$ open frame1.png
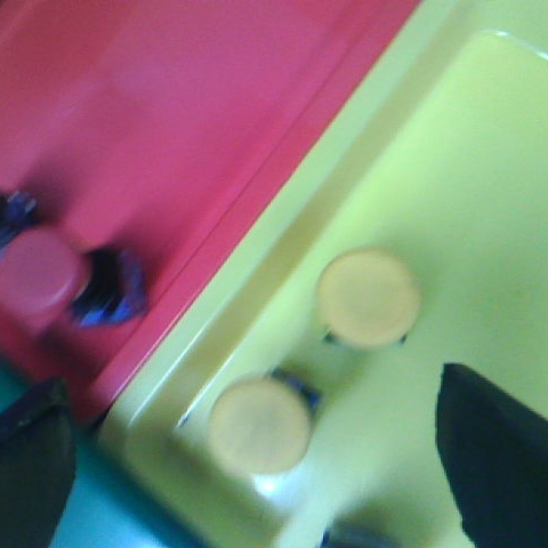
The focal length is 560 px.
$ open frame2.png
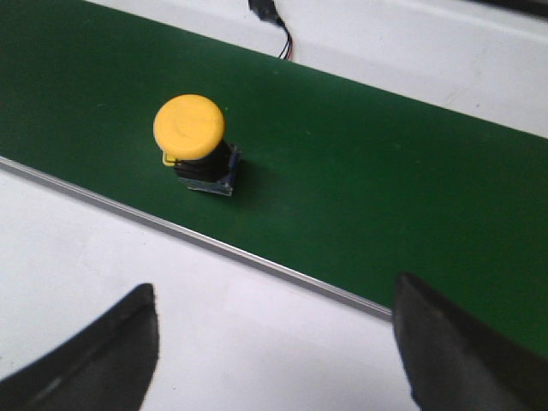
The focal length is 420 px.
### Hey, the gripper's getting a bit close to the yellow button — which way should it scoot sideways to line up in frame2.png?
Left.

